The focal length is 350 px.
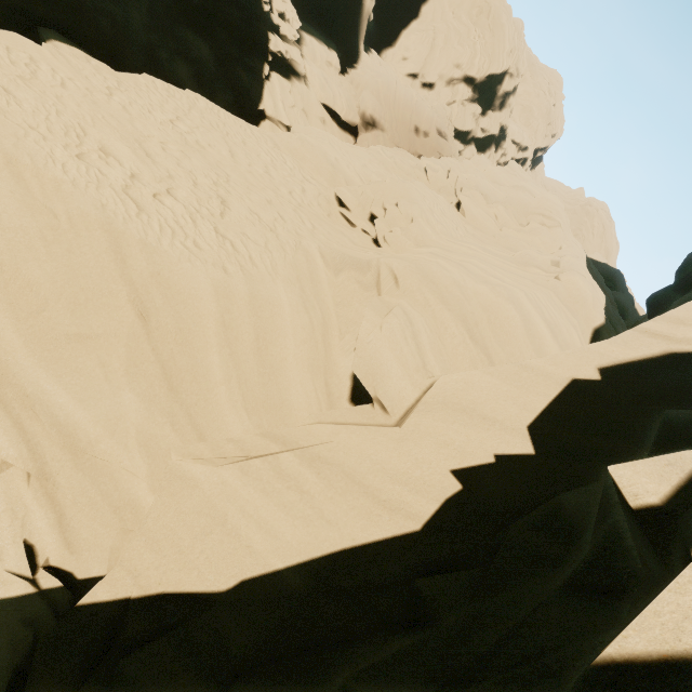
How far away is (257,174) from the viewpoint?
35.4 feet

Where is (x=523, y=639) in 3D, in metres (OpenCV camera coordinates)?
(1.02, 1.68, 1.99)

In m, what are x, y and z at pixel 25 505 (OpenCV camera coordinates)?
(-4.42, 2.20, 4.77)

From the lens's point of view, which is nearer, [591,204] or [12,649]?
[12,649]

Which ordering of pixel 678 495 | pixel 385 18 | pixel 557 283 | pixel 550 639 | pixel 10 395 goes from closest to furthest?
pixel 678 495
pixel 550 639
pixel 10 395
pixel 557 283
pixel 385 18

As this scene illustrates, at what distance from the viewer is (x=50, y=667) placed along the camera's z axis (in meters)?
3.44

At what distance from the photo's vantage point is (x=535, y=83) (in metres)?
58.2

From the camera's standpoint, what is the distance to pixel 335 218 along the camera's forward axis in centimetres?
1275

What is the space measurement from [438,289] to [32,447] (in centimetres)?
739

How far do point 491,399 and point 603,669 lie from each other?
410cm

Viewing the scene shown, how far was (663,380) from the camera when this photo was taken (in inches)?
198

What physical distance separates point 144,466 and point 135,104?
9.46m

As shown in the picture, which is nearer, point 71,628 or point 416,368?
point 71,628

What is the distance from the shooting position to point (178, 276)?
6.00 metres

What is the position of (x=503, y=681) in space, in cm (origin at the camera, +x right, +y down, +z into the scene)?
(79, 169, 174)

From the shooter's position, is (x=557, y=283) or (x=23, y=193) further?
(x=557, y=283)

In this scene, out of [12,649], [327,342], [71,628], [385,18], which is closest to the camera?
[71,628]

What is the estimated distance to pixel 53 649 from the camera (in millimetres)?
3516

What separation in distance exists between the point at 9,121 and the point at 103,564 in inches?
277

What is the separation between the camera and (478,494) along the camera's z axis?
13.6 ft

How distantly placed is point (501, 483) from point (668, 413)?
188 cm

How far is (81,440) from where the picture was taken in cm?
499

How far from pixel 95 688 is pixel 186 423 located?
3423 millimetres
